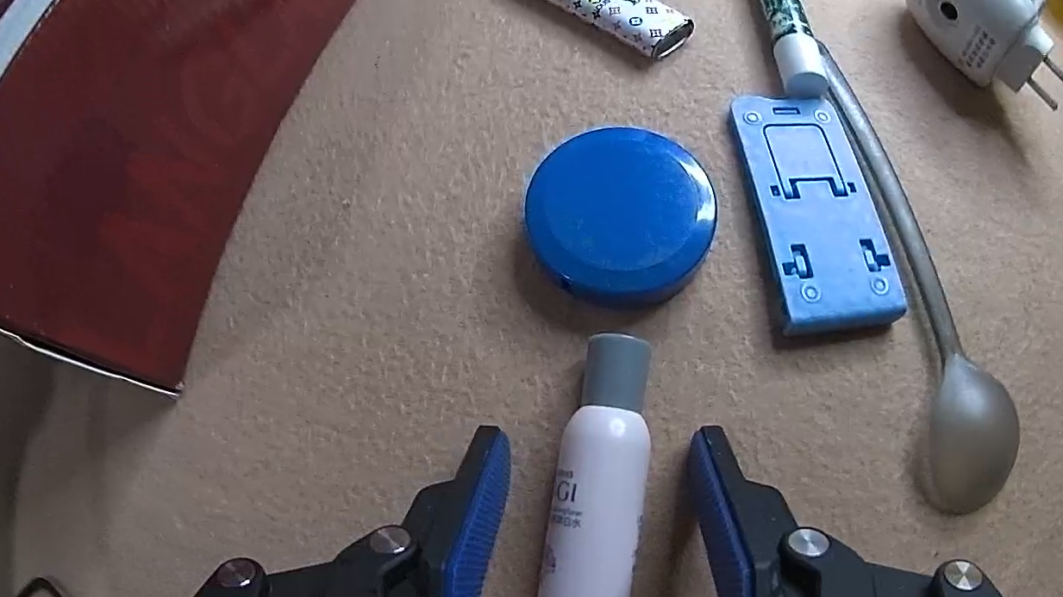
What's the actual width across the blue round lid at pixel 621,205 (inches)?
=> around 1.9 in
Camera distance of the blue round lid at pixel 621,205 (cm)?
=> around 13.3 cm
